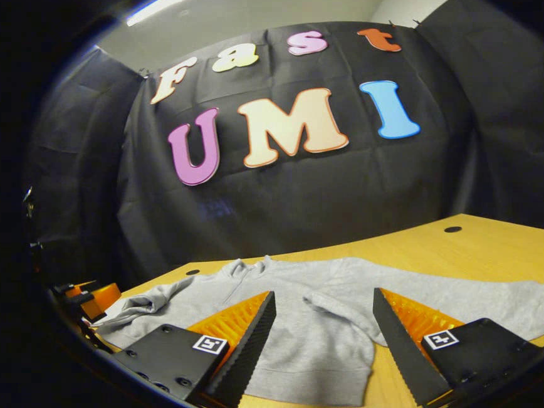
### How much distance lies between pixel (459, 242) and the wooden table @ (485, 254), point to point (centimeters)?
My estimate is 12.0 cm.

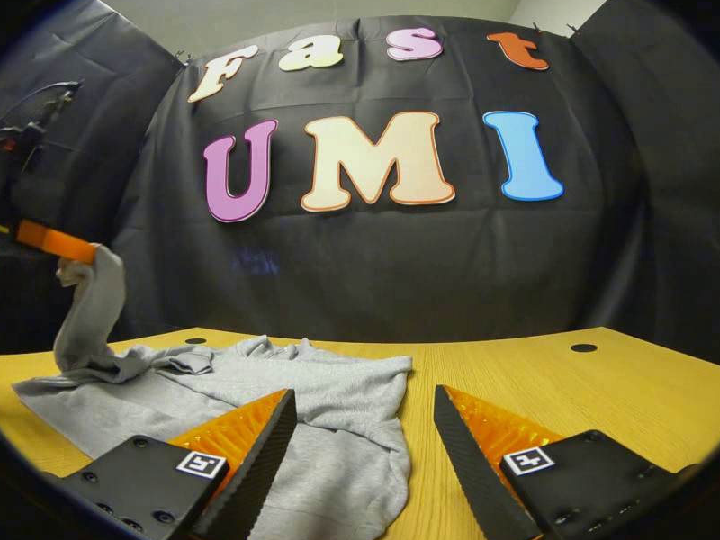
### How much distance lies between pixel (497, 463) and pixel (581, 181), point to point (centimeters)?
My estimate is 77.9 cm.

